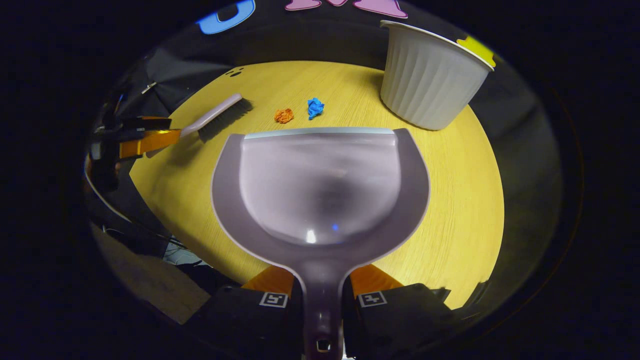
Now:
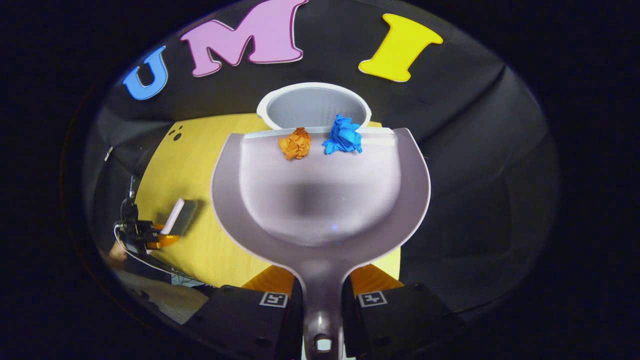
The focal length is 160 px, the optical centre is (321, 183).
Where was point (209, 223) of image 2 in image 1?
hidden
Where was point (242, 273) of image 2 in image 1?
hidden
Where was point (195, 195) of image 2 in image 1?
hidden
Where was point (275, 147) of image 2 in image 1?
moved
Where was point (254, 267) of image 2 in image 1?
hidden
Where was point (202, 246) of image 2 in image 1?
hidden
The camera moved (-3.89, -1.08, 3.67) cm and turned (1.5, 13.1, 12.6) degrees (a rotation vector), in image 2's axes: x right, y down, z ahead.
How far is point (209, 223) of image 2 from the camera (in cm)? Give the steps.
Match in image 1: hidden, so can't triangulate
Estimated depth ≈ 34.7 cm
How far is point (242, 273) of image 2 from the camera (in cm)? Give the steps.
Match in image 1: hidden, so can't triangulate
Estimated depth ≈ 30.3 cm
